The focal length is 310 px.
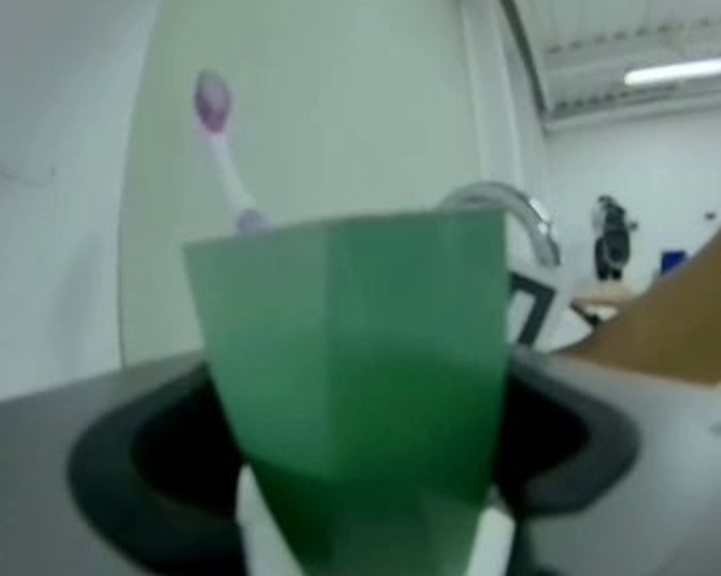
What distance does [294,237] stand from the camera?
0.218 ft

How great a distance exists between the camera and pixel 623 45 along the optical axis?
6.352 ft

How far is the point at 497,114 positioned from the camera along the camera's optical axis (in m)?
1.372

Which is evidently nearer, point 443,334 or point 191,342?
point 443,334

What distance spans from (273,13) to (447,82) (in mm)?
999

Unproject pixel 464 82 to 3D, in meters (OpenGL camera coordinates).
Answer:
(0.550, 1.024, -1.332)

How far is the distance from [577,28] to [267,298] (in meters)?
3.584

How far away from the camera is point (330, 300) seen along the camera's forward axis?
67mm

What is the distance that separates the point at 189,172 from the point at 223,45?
0.656 ft

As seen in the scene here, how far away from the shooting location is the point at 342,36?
1.800 ft

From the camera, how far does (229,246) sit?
0.237 ft

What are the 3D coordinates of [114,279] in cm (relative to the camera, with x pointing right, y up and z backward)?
(-13.7, -0.3, -15.5)

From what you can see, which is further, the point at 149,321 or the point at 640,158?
the point at 640,158

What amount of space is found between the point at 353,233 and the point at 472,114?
168.4cm

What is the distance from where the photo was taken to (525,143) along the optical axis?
2.206 meters

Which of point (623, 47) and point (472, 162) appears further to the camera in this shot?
point (623, 47)

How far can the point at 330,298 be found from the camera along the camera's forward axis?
67mm

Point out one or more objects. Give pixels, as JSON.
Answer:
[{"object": "green cup", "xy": [351, 386]}]
